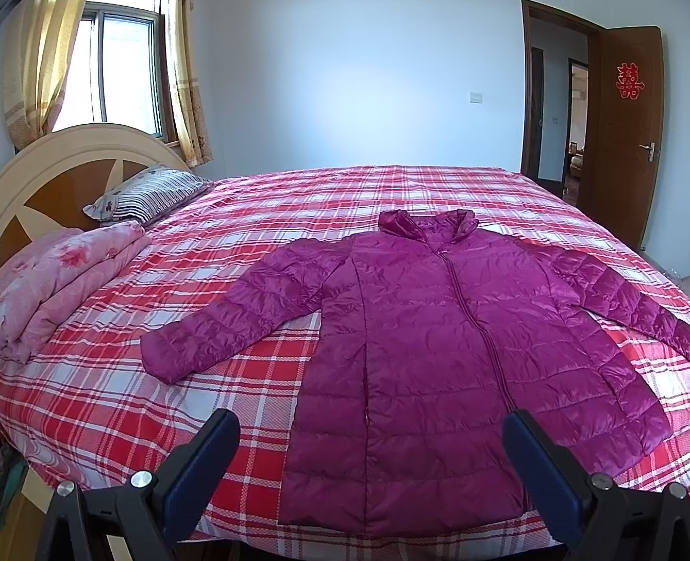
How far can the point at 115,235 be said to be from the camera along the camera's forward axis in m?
0.74

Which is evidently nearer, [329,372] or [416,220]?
[329,372]

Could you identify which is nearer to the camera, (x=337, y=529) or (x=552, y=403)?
(x=337, y=529)

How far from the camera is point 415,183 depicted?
3.747 feet

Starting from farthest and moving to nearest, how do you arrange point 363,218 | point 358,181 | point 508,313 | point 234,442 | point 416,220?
point 358,181 > point 363,218 > point 416,220 > point 508,313 > point 234,442

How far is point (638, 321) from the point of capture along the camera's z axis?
33.6 cm

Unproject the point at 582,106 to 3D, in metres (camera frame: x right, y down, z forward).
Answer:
(3.228, -2.631, 3.049)

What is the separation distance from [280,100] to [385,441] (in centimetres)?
251.5

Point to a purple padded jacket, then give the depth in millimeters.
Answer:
(434, 347), 351 millimeters

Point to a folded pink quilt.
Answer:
(58,285)

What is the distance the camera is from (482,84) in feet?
6.48

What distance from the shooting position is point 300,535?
8.58 inches

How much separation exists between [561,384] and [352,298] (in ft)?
0.97

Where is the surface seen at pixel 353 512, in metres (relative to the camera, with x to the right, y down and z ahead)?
(0.004, 0.196, 0.218)

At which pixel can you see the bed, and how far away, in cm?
[110, 403], 32.0 cm

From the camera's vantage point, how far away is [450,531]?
199 mm

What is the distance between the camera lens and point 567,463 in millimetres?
59

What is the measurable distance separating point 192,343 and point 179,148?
1.89 metres

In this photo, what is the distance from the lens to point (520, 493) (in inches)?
8.07

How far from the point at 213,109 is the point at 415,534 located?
2789 millimetres
